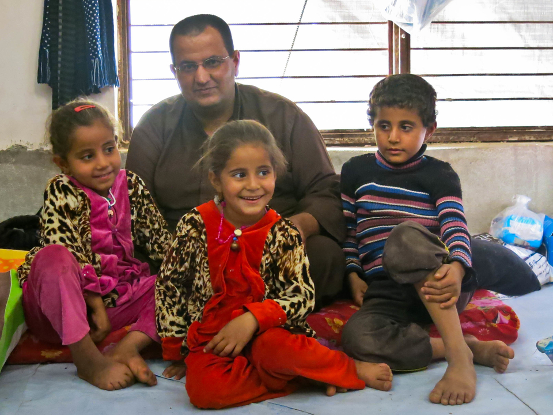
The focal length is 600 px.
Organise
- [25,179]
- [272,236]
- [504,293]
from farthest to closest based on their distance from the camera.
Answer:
[25,179] > [504,293] > [272,236]

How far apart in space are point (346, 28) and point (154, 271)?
6.38 ft

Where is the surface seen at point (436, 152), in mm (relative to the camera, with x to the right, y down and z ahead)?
(839, -288, 3214)

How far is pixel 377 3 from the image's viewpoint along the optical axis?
3.09m

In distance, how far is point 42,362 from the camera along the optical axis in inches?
77.3

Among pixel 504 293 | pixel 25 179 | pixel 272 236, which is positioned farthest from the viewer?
pixel 25 179

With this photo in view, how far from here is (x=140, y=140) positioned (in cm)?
244

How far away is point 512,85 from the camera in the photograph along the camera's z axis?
3.61 metres

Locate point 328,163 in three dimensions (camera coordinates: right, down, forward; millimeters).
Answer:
(208, -178, 2458)

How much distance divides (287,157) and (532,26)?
2.01m

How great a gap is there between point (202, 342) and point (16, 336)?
69 cm

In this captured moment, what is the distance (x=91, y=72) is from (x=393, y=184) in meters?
1.64

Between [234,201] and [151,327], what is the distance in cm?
52

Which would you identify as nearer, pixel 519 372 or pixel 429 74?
pixel 519 372

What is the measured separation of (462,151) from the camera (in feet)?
10.7

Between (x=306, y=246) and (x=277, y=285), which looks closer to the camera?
(x=277, y=285)

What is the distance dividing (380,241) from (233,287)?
1.89ft

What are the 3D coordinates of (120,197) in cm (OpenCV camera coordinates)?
(-54, -3, 204)

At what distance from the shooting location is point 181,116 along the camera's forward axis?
2.47 m

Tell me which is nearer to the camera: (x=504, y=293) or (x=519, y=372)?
(x=519, y=372)

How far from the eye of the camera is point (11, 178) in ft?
9.96

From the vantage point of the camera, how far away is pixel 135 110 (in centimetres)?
335

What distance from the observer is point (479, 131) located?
11.5 ft
